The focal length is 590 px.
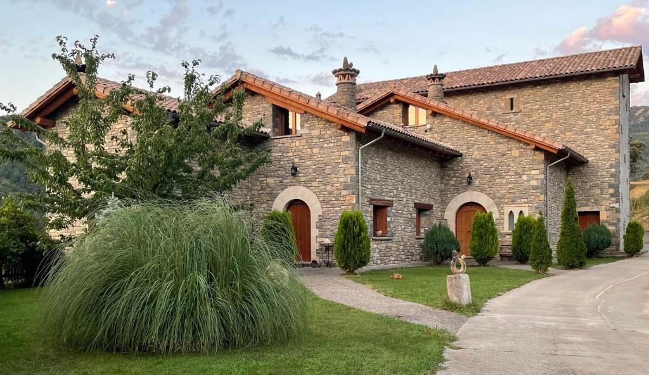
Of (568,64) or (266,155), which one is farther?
(568,64)

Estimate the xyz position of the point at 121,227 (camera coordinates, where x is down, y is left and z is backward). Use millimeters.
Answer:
(400, 2021, -5863)

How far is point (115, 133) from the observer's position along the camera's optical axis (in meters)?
13.9

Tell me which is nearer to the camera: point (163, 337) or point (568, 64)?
point (163, 337)

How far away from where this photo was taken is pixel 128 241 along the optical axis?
5734 millimetres

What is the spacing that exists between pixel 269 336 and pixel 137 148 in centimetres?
521

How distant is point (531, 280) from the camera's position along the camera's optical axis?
12547 mm

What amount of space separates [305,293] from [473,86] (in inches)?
711

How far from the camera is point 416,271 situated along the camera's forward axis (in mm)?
14414

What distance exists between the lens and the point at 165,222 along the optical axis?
232 inches

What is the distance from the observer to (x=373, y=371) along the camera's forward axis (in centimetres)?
491

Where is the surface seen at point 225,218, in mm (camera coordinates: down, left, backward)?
(317, 997, -5961)

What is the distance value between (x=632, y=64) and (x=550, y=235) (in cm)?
666

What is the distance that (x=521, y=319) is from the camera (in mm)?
7641

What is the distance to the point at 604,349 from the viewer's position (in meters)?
5.86

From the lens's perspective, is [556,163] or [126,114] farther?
[556,163]

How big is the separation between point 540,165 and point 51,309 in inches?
620

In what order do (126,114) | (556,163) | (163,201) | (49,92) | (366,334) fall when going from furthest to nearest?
(556,163) > (49,92) > (126,114) > (163,201) > (366,334)

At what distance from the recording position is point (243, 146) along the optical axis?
1552 cm

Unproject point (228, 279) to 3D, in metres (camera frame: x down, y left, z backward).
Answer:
(0.89, 0.93, -5.72)

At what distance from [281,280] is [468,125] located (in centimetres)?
1469

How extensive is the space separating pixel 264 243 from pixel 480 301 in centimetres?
444

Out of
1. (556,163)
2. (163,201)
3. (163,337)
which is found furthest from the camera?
(556,163)
